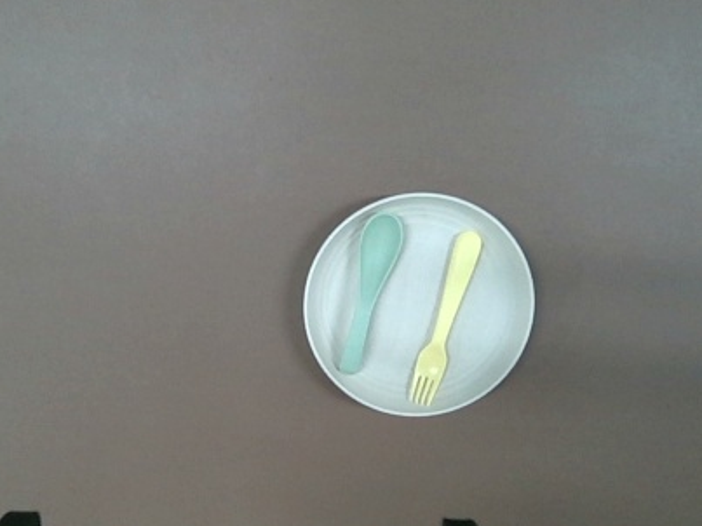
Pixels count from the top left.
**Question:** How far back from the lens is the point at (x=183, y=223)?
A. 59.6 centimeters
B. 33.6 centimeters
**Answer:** A. 59.6 centimeters

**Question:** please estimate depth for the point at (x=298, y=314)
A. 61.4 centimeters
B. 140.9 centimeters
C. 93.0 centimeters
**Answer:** A. 61.4 centimeters

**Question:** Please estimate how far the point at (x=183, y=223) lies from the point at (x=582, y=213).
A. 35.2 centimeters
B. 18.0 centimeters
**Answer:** A. 35.2 centimeters

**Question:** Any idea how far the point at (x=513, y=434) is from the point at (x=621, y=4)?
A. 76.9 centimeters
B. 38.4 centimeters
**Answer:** B. 38.4 centimeters

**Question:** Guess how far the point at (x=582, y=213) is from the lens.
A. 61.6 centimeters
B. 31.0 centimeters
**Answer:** A. 61.6 centimeters

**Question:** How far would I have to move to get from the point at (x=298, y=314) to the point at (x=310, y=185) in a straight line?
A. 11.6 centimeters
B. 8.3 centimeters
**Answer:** A. 11.6 centimeters

